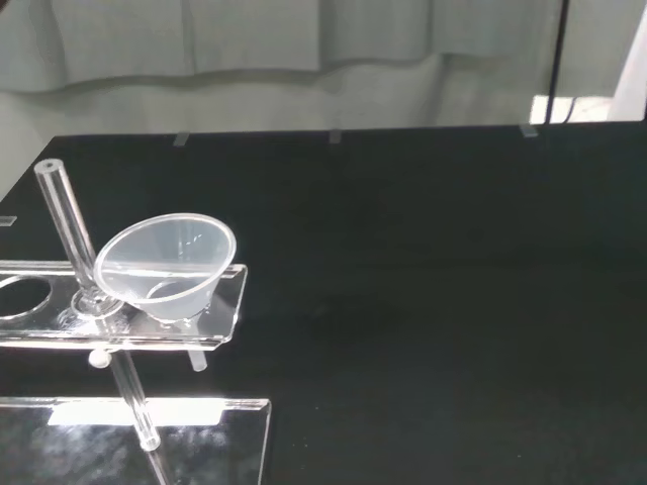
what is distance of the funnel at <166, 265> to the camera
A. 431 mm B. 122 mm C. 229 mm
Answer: A.
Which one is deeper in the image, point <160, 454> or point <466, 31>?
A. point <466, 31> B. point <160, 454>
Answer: A.
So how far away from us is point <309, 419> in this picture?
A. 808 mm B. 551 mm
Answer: B.
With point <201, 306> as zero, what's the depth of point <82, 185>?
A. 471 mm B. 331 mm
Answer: A.
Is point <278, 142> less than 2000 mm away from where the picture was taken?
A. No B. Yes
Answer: B.
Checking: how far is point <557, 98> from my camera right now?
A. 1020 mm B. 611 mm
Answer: A.
